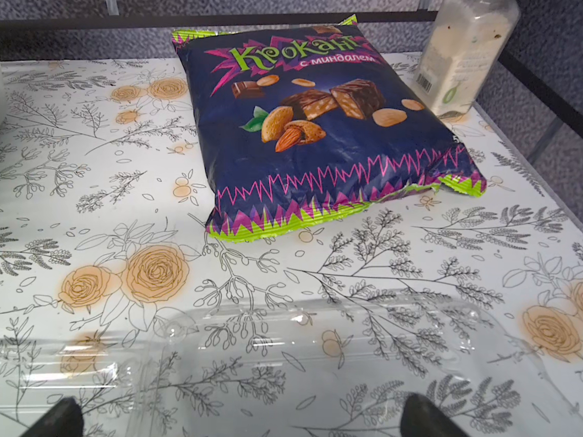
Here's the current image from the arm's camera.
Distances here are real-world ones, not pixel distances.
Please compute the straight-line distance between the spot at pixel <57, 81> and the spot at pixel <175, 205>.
0.209 m

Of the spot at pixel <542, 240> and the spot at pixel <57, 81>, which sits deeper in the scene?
The spot at pixel <57, 81>

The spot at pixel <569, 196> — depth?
0.338 m

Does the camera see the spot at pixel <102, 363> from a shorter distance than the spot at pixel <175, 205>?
Yes

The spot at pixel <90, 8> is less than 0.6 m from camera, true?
Yes

